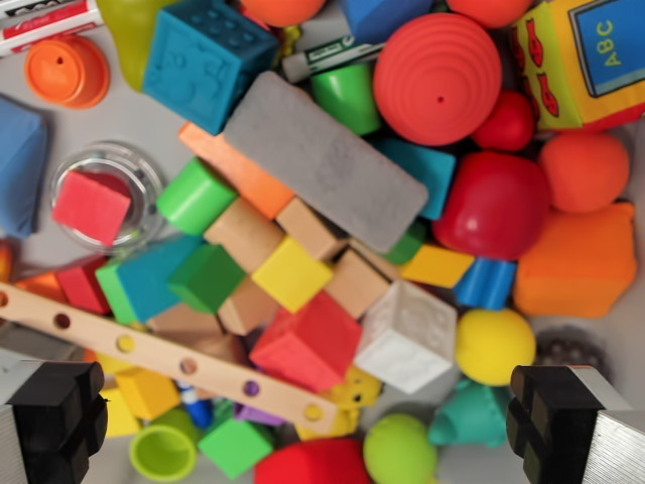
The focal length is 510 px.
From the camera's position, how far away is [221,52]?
28.5cm

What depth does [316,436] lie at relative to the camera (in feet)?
1.398

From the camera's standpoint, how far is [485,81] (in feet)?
1.005

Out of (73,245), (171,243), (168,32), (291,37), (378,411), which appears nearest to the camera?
(168,32)

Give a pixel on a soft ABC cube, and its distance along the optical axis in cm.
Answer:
(585, 56), 30.3 cm

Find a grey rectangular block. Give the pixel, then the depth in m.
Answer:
(323, 158), 0.312 m

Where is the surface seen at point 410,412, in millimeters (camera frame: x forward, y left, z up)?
(455, -71, -151)

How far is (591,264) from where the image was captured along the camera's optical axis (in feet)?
1.222

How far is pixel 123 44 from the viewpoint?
32.8 cm

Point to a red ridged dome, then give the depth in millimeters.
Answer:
[436,78], 298 millimeters

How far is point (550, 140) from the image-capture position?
362 millimetres

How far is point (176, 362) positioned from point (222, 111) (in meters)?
0.190

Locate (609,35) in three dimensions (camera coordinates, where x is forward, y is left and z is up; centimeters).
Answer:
(30.0, -16.3, 12.1)

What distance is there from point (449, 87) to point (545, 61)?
6.9 cm

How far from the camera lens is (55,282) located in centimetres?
39.3

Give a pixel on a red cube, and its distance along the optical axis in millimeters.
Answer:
(306, 343), 362 millimeters

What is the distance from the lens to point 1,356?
35.5 cm

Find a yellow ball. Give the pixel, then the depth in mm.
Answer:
(493, 346), 387 mm

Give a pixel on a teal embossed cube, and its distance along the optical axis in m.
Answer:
[209,58], 0.290 m

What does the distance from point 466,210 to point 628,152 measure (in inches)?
5.76

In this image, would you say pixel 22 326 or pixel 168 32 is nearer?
pixel 168 32

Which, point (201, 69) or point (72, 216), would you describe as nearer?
point (201, 69)

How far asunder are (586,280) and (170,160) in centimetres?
32.1
